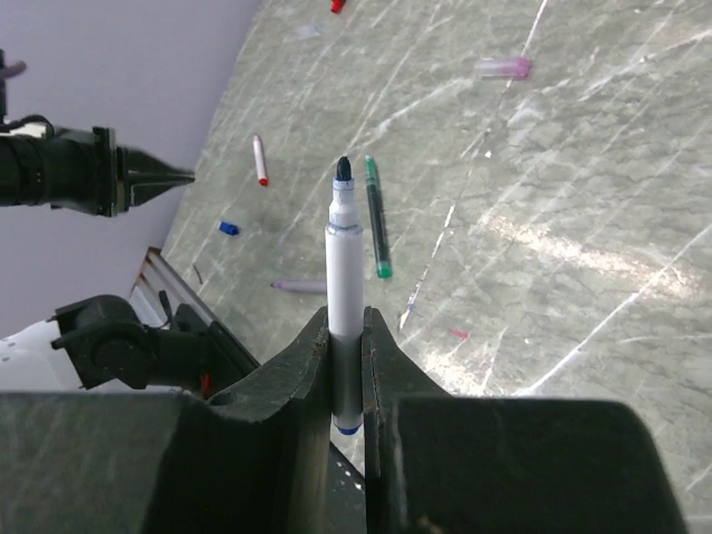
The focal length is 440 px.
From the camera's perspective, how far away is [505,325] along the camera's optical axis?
27.7 centimetres

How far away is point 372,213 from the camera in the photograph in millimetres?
376

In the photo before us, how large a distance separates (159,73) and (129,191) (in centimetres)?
33.5

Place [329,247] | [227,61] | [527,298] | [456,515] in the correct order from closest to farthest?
1. [456,515]
2. [329,247]
3. [527,298]
4. [227,61]

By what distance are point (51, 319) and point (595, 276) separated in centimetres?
45.8

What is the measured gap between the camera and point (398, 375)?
8.7cm

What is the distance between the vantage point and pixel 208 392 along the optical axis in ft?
1.588

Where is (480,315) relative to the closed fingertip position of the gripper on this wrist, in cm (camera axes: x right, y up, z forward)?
(8.2, -1.5, 14.2)

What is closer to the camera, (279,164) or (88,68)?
(279,164)

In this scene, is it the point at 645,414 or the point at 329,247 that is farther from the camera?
the point at 645,414

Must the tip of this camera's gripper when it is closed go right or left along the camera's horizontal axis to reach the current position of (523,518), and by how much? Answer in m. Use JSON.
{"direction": "right", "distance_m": 0.016}

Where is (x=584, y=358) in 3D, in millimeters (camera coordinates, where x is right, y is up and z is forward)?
(122, -52, 241)

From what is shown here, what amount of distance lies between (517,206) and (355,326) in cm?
21.1

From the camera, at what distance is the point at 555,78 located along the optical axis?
29.3cm

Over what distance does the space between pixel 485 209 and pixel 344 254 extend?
22.5 cm

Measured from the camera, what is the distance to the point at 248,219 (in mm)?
530

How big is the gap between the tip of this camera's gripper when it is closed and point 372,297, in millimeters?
213

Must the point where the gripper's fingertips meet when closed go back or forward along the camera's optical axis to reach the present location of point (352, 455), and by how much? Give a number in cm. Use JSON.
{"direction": "back", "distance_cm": 10.0}

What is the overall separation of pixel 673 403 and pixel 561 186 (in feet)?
0.443

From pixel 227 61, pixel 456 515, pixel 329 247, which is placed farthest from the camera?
pixel 227 61

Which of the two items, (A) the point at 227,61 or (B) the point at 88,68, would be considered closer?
(B) the point at 88,68

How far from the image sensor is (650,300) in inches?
8.89

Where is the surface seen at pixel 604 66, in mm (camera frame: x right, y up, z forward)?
(151, 125, 272)

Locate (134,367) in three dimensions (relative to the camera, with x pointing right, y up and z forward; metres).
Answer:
(-0.224, -0.100, 0.422)

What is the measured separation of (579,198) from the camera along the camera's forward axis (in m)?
0.264

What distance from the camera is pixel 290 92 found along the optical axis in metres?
0.534

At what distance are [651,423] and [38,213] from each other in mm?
738
